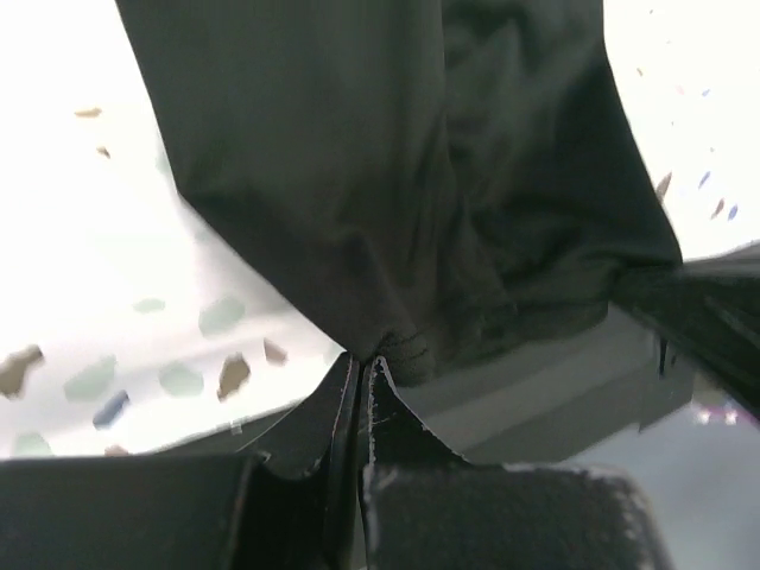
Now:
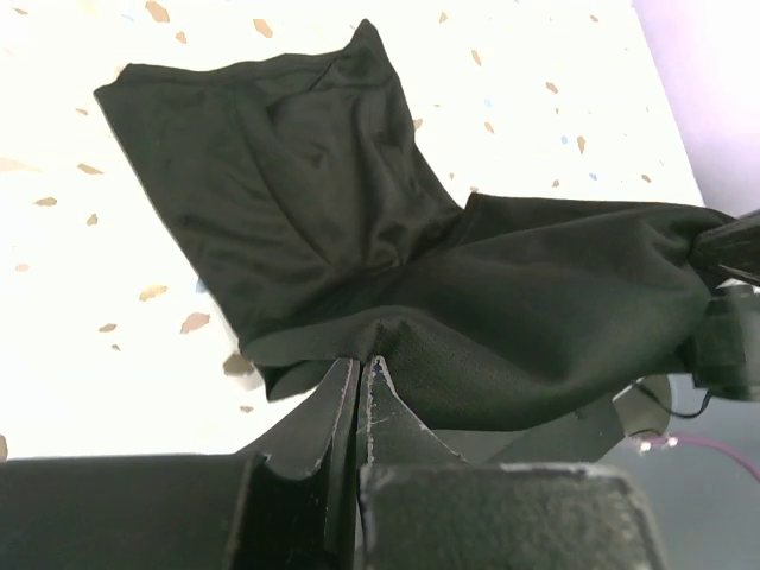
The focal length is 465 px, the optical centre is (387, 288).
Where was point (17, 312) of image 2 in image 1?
out of view
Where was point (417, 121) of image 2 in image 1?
out of view
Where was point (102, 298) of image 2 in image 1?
[82, 54]
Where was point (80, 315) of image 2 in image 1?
[37, 75]
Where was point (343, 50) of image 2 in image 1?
out of view
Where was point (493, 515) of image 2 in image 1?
on the gripper
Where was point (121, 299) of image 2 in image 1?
[118, 67]
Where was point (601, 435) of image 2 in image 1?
[669, 397]
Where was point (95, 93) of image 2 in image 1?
out of view
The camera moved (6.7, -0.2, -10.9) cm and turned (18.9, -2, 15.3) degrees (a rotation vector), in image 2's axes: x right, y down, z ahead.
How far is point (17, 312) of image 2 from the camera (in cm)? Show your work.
In image 1: out of view, so can't triangulate
Depth: about 24.9 cm
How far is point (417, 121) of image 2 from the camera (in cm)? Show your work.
In image 1: out of view, so can't triangulate
Depth: about 39.4 cm
